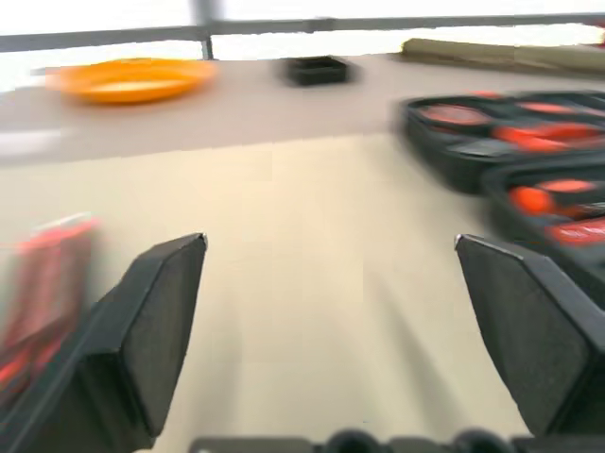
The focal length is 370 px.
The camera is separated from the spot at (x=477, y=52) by 0.596m.
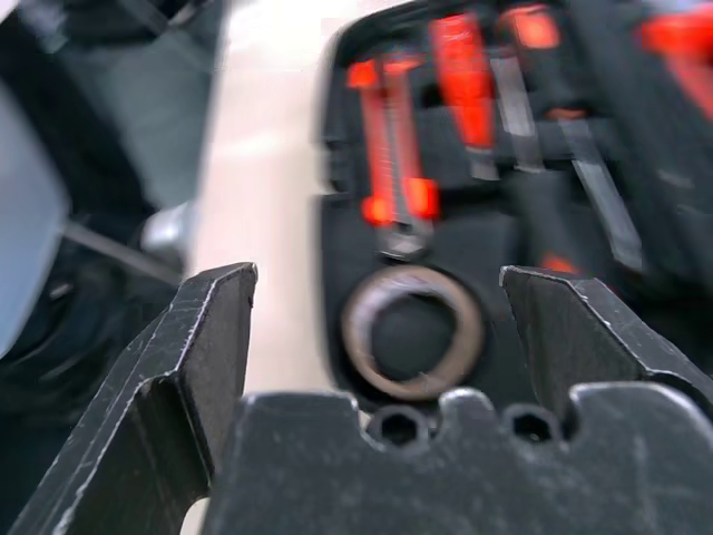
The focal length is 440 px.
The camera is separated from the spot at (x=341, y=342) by 0.169m.
